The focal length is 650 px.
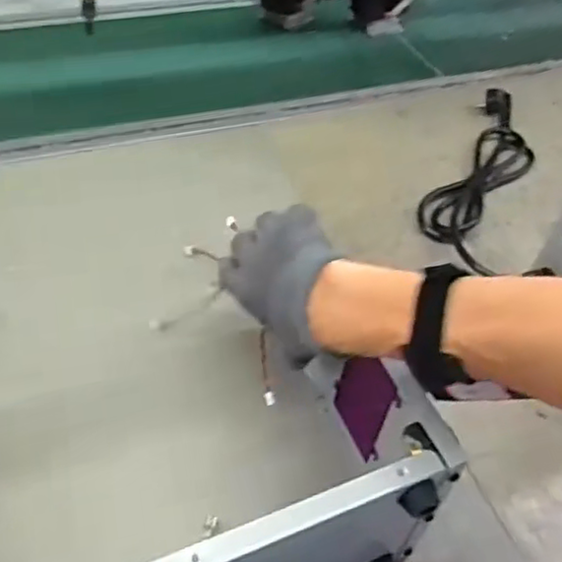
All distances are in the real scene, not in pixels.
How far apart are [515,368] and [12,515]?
0.416 meters

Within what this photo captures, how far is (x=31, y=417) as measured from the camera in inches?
22.91

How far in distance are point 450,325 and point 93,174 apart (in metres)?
0.552

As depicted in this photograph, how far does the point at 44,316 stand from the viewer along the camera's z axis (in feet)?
2.092

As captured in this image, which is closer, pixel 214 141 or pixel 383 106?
pixel 214 141

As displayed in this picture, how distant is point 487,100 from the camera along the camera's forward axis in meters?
0.944

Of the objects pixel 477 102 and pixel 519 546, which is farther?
pixel 477 102

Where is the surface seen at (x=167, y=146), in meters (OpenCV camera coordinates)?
(-0.151, -0.181, 0.850)

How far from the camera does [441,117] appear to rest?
0.936 meters

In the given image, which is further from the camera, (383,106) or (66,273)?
(383,106)

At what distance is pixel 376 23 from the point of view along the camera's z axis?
109.9 centimetres

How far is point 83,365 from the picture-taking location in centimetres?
61.1

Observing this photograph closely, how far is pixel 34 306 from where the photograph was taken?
0.646 metres

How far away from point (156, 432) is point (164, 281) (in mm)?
152

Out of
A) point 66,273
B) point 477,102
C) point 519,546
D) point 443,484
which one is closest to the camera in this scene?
point 443,484

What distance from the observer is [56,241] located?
2.319ft

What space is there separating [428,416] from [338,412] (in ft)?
0.547

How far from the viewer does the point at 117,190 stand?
30.66 inches

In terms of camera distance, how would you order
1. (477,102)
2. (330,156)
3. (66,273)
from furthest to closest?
(477,102) > (330,156) > (66,273)

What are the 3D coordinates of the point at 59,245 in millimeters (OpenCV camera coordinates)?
(-241, -40, 704)

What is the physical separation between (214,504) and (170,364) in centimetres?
12.5

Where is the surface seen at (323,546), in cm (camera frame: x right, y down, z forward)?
(3.1, 19.4, 51.8)

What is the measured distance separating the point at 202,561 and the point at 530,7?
4.079 ft
